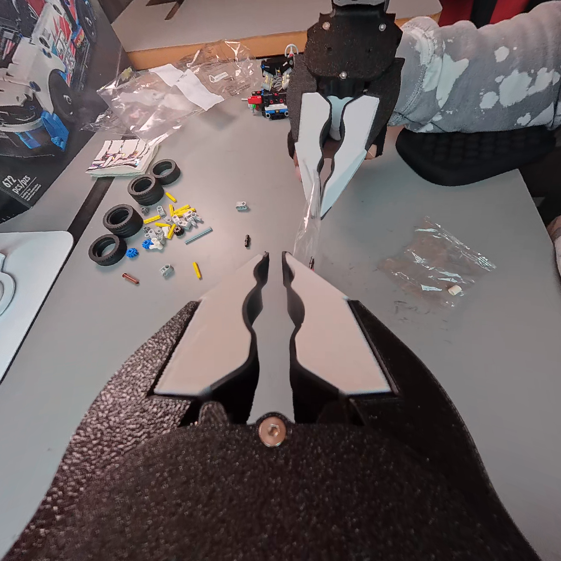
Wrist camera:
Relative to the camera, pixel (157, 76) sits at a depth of 44.2 centimetres.
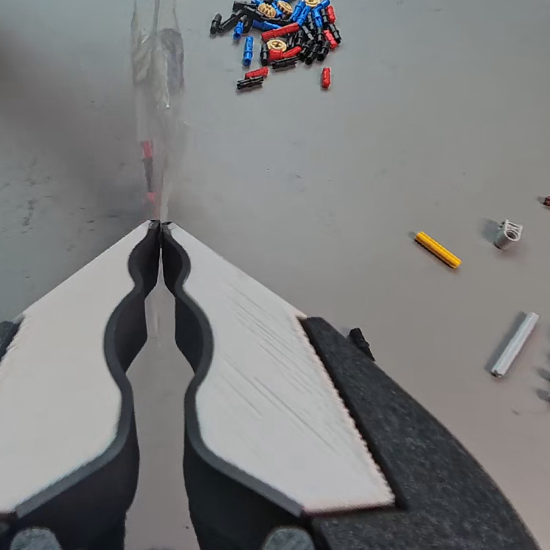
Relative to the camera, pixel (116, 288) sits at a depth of 9.9 centimetres.
